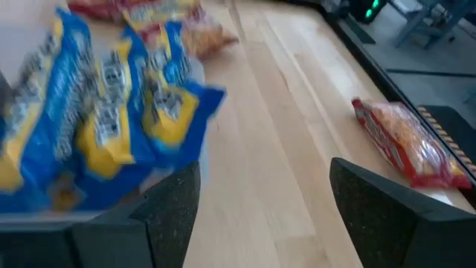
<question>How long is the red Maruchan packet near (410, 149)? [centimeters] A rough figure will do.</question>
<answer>around 15 cm</answer>
